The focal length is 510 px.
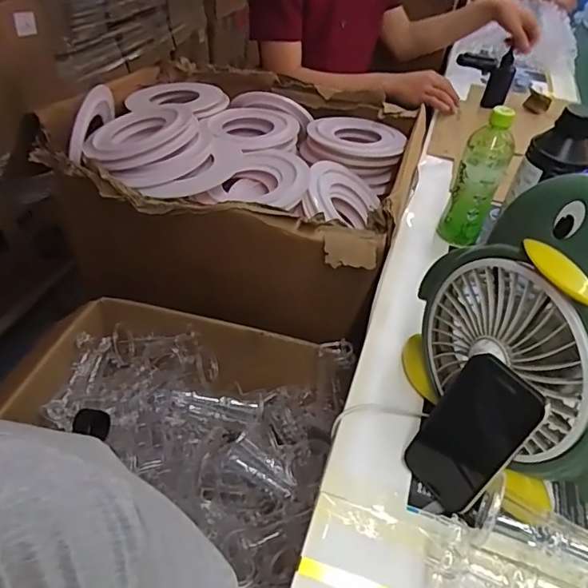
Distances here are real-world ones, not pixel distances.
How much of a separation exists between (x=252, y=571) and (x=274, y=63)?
106.1 cm

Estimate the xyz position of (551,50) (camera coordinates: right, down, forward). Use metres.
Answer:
(0.699, -0.660, 1.377)

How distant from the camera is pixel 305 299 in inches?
33.31

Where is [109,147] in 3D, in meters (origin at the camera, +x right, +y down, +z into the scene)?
(-0.309, -0.246, 0.851)

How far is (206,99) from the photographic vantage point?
1.054 meters

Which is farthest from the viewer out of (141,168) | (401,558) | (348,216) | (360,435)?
(348,216)

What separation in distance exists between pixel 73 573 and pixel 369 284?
636mm

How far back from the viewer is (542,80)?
4.528ft

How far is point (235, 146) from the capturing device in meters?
0.948

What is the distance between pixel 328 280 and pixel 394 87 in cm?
55.7

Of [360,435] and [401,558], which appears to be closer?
[401,558]

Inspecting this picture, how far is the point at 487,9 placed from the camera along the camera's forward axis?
3.781 ft

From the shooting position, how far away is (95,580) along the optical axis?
0.224 metres

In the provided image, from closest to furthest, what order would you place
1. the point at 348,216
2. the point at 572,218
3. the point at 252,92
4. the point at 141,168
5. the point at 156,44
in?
the point at 572,218 → the point at 141,168 → the point at 348,216 → the point at 252,92 → the point at 156,44

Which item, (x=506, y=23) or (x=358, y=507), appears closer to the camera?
(x=358, y=507)

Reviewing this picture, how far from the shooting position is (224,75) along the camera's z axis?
1.122 meters

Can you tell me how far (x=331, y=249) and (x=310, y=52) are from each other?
2.059ft

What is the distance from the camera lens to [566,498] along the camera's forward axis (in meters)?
0.509

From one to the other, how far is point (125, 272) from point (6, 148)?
0.663 m

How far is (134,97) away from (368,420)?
86.6cm

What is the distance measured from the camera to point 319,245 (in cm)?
77.0

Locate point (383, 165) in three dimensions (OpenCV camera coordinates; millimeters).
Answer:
(173, -246, 975)

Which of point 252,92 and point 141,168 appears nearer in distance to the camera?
point 141,168
